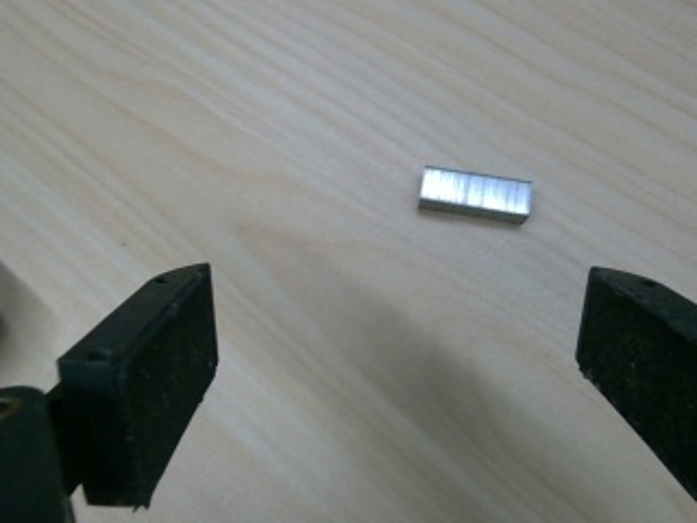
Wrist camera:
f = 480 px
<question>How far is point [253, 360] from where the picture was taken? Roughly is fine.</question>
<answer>0.16 m.</answer>
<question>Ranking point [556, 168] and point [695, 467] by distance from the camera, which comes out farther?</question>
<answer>Point [556, 168].</answer>
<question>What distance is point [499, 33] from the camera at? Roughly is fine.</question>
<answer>0.18 m.</answer>
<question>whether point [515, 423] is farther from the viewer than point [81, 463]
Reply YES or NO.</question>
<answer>YES.</answer>
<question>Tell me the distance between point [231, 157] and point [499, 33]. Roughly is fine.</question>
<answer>0.11 m.</answer>
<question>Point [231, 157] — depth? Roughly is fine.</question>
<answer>0.17 m.</answer>
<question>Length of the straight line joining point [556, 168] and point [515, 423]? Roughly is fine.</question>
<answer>0.09 m.</answer>
